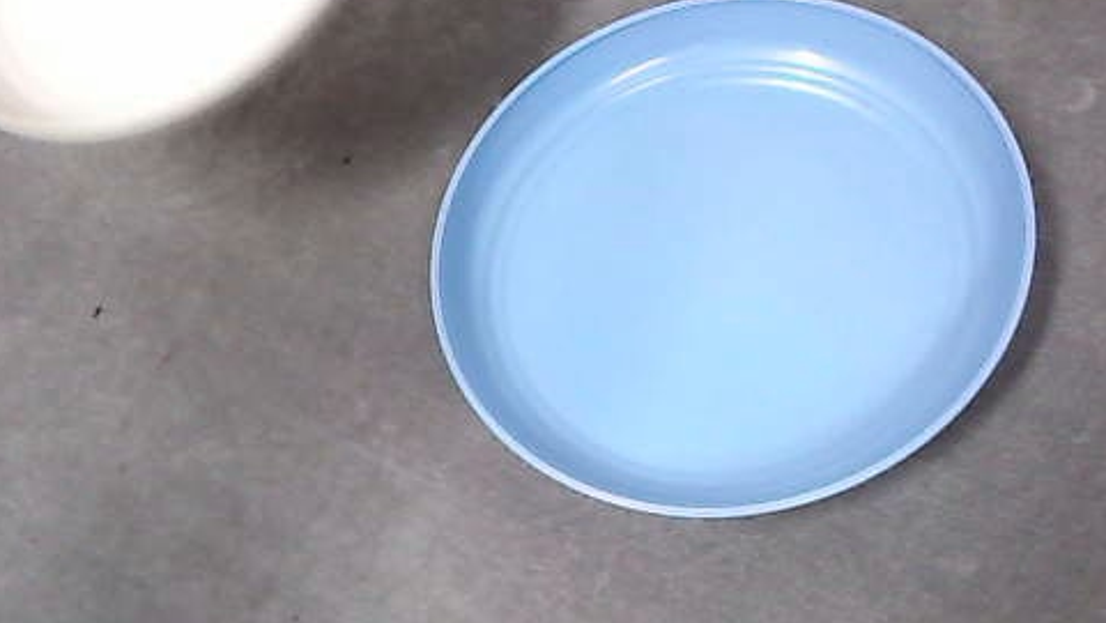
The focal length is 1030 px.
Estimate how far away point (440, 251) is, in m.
0.376
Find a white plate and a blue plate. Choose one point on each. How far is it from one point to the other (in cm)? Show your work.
White plate: pixel (111, 3), depth ≈ 44.2 cm
Blue plate: pixel (732, 244), depth ≈ 37.1 cm
Gap across the image ≈ 27.5 cm
Depth gap = 44.2 - 37.1 = 7.1 cm
Total distance = sqrt(gap across the image^2 + depth gap^2) = sqrt(27.5^2 + 7.1^2) = 28.4 cm
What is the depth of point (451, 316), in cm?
37.2
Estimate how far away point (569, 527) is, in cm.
35.6
